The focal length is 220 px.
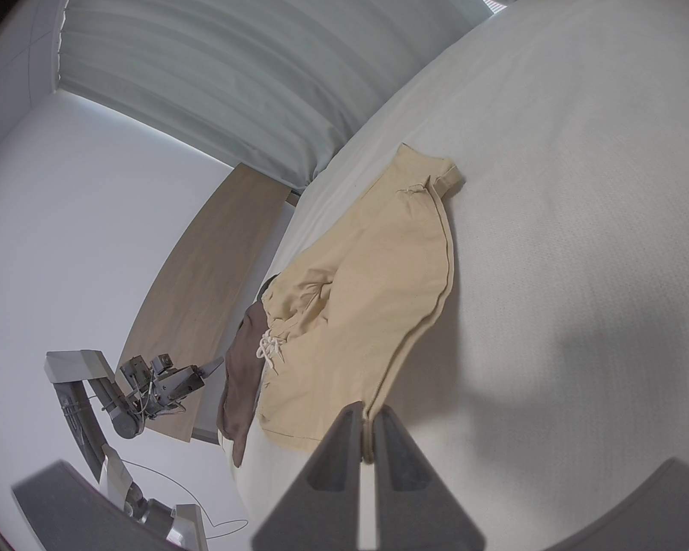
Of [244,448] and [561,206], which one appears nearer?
[561,206]

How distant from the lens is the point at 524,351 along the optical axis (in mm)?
99

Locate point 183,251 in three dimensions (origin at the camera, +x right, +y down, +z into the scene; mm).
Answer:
(-796, -126, 972)

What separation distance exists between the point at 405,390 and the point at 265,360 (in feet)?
1.289

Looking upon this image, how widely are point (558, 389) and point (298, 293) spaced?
0.334 m

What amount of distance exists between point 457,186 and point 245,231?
1186 millimetres

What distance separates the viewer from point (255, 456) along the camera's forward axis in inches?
13.42

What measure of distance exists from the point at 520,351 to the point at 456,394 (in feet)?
0.165

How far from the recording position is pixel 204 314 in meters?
0.923

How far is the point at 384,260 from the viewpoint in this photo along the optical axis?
0.202 meters

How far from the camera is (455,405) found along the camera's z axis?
0.396ft

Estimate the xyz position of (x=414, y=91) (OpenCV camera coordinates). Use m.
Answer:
(0.212, -0.598, 0.576)

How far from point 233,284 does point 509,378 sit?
3.758ft

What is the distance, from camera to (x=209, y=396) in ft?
2.633

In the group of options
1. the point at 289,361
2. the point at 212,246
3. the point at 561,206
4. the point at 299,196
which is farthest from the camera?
the point at 299,196

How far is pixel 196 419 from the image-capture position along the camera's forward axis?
28.55 inches

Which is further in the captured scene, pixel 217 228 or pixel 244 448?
pixel 217 228

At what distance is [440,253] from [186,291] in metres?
1.109

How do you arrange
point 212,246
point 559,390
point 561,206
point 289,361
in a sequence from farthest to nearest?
point 212,246 > point 289,361 > point 561,206 > point 559,390

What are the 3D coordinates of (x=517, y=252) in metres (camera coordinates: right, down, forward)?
(0.119, -0.018, 0.127)

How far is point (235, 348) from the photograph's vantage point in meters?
0.573

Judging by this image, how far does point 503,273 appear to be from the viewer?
0.433ft
